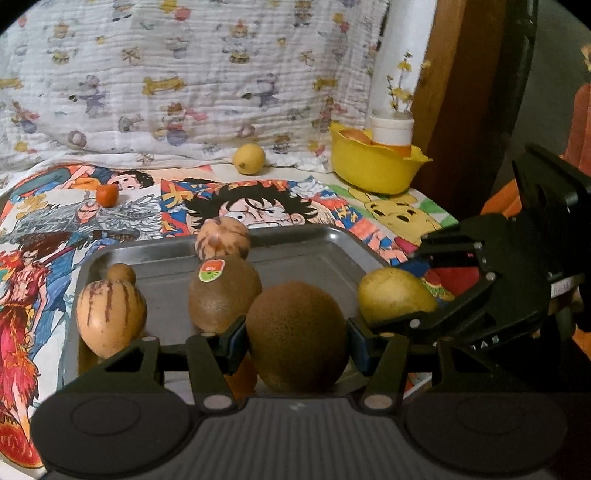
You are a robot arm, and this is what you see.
what is distance of the brown kiwi at (297, 336) to the camera
Answer in a sentence.
=> From the viewpoint of this photo, the brown kiwi at (297, 336) is 4.7 inches away.
Compare the metal tray at (314, 255) with the lemon at (249, 158): which one is closer to the camera? Answer in a sentence.
=> Depth-wise, of the metal tray at (314, 255) and the lemon at (249, 158), the nearer is the metal tray.
How far does the camera sit from the pear at (392, 295)? Answer in a sentence.
=> Looking through the camera, the pear at (392, 295) is about 7.7 inches away.
how far away is the yellow bowl at (373, 166) from the camera in this shot
Answer in a sentence.
=> Looking through the camera, the yellow bowl at (373, 166) is about 17.9 inches away.
Estimate the real-world distance between the metal tray at (314, 255) and the small orange fruit at (107, 194). Answer in a sentence.
=> Measured point to point, the metal tray at (314, 255) and the small orange fruit at (107, 194) are 11.2 inches apart.
Depth estimate for the surface at (287, 110), please. Answer in a sentence.
=> From the lens, the surface at (287, 110) is about 18.6 inches away.
Estimate the real-world distance between the surface at (385, 106) and the surface at (472, 225). Answer in a sentence.
=> Between the surface at (385, 106) and the surface at (472, 225), the distance is 19.4 inches.
